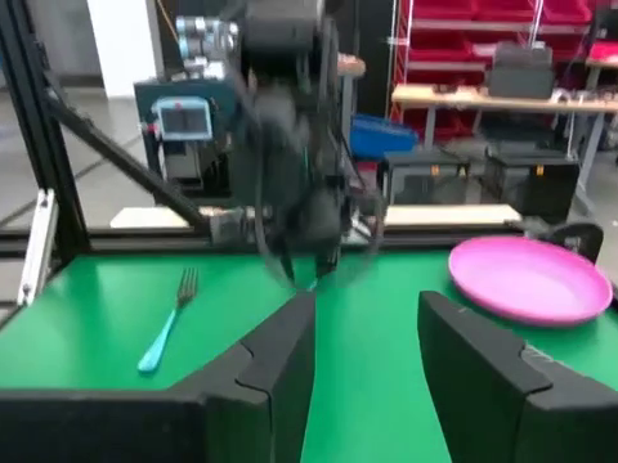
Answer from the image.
What is the depth value of point 424,57? Answer in a sentence.
The picture puts point 424,57 at a depth of 348 cm.
Depth estimate for point 271,72, please. Answer in a sentence.
The z-distance from the camera to point 271,72 is 35 cm.
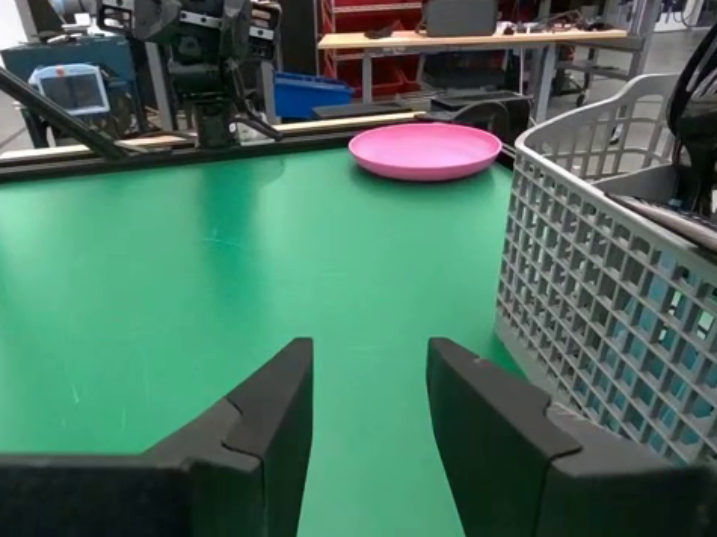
What is the depth value of point 373,266? Answer in a sentence.
The picture puts point 373,266 at a depth of 42 cm.
Depth estimate for point 438,331, please. Answer in a sentence.
The z-distance from the camera to point 438,331 is 34 cm.
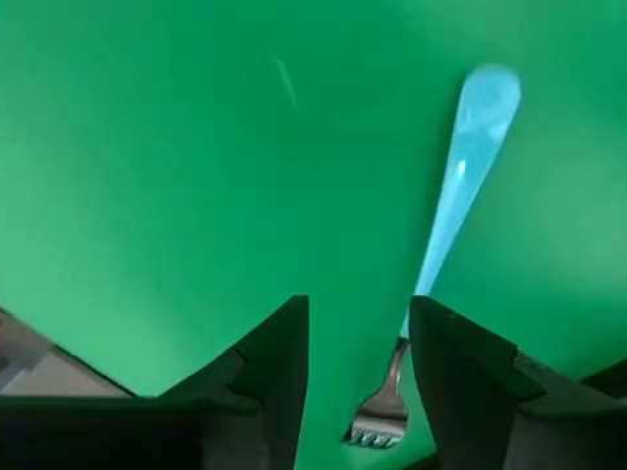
What is the depth value of point 516,199? Answer in a sentence.
The picture puts point 516,199 at a depth of 16 cm.
Depth estimate for point 397,171, please. Answer in a sentence.
The z-distance from the camera to point 397,171 is 16 cm.
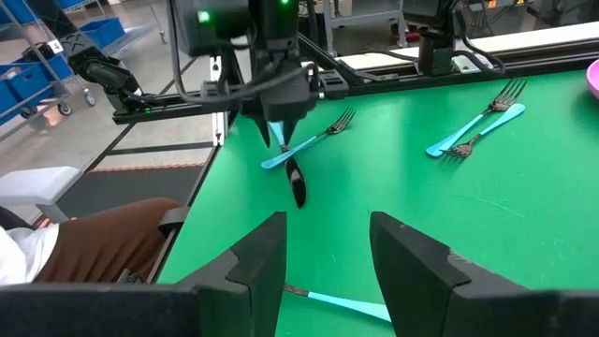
What is the depth value of point 456,162? Answer in a sentence.
The picture puts point 456,162 at a depth of 37 cm.
Depth estimate for point 218,113, please. Answer in a sentence.
The z-distance from the camera to point 218,113 is 51 cm.
